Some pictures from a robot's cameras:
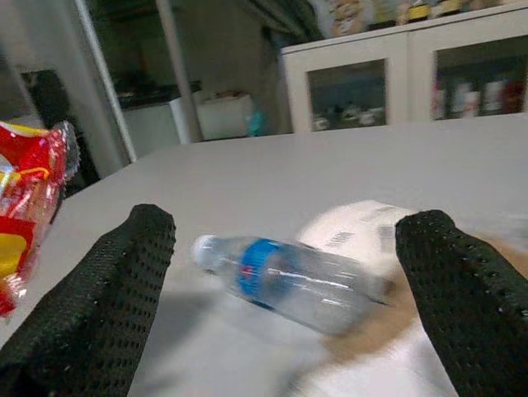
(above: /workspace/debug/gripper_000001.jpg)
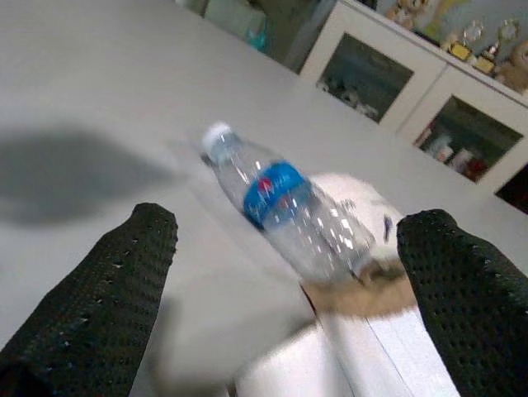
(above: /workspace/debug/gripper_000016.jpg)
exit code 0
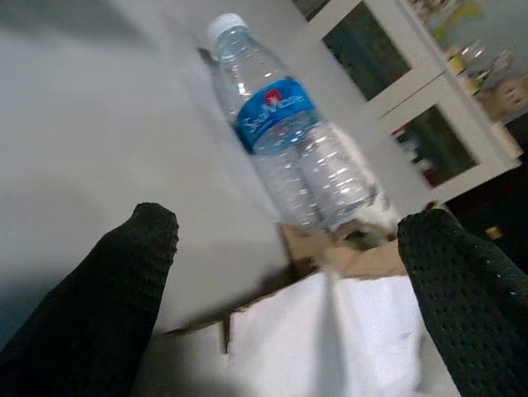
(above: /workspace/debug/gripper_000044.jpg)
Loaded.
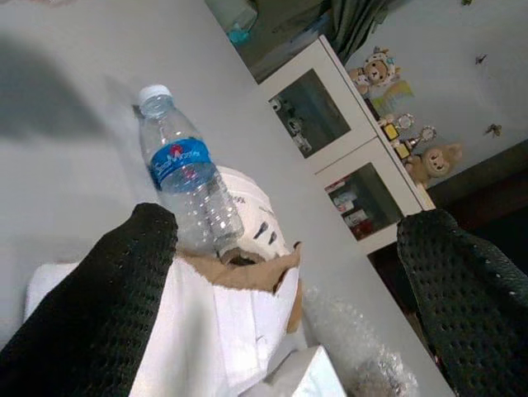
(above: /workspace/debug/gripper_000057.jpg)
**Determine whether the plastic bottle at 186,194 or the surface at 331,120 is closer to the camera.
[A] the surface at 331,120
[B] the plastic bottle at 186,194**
B

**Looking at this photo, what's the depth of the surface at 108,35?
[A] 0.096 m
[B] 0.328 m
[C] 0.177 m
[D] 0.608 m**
B

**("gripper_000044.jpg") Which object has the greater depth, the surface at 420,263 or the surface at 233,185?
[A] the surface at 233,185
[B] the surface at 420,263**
A

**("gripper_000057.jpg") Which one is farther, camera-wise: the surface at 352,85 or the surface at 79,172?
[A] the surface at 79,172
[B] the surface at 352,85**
B

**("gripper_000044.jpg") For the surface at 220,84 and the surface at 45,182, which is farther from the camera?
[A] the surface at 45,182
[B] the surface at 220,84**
B

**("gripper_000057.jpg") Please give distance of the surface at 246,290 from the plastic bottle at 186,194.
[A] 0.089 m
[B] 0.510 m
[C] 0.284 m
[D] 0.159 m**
A

